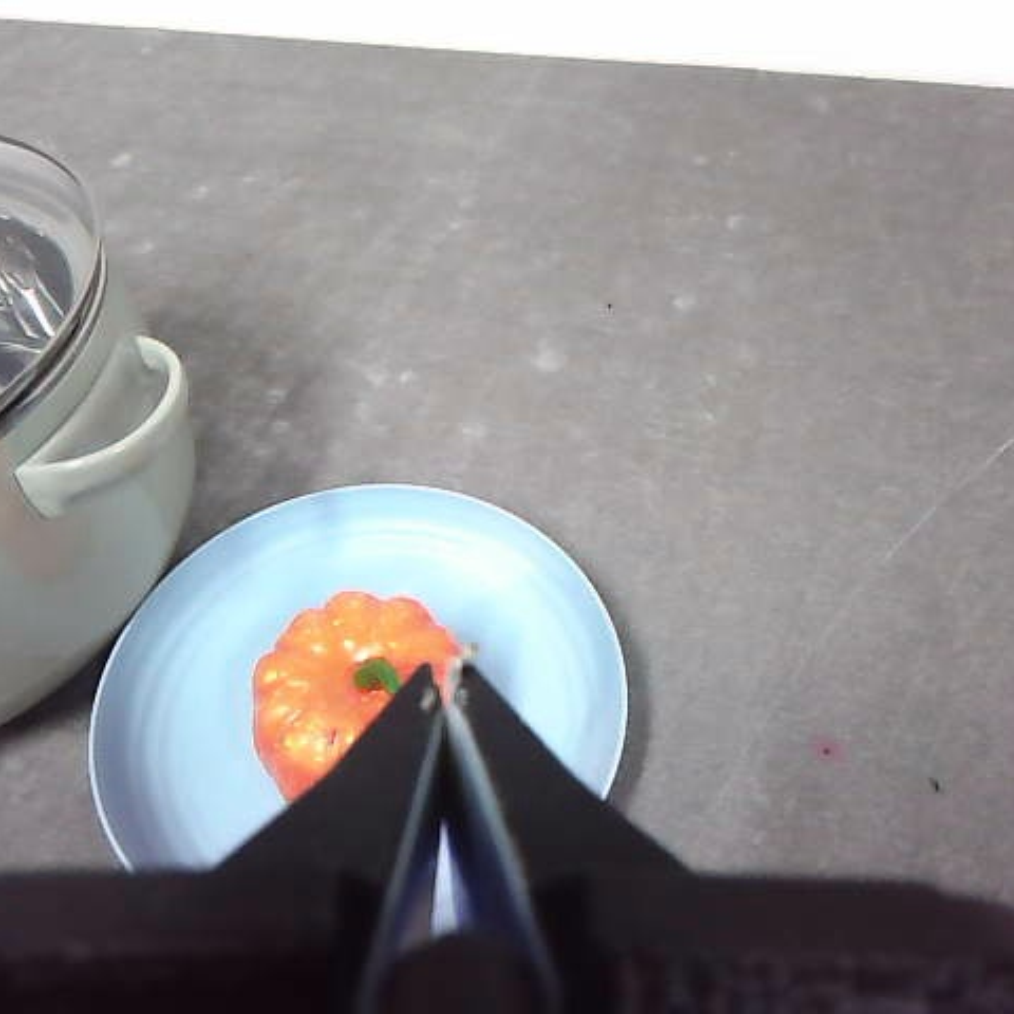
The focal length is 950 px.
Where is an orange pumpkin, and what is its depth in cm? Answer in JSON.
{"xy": [313, 708], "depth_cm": 31.8}
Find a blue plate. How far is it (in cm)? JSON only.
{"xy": [182, 786], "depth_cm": 36.1}
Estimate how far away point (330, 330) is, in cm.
53.8
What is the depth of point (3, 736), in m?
0.385
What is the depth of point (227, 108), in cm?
71.6
